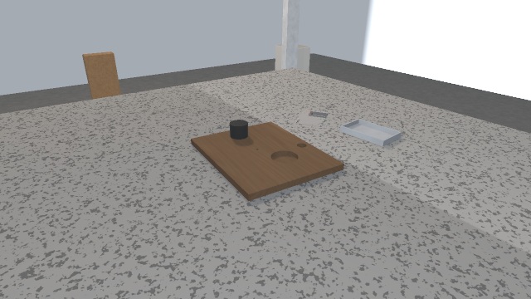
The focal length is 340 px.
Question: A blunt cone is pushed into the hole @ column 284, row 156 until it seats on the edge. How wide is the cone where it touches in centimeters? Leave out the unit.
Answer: 4.2

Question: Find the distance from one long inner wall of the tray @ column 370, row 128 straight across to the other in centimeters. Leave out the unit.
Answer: 5.4

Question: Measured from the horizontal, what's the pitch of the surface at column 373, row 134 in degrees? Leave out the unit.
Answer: 7

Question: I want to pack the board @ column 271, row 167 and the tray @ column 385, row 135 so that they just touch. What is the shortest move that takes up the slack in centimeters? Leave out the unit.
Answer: 9.9

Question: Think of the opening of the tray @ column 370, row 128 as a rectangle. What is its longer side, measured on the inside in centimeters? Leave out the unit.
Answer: 8.5

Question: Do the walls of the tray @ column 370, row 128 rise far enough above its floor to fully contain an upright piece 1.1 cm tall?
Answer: no

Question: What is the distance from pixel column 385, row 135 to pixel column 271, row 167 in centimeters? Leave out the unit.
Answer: 25.0

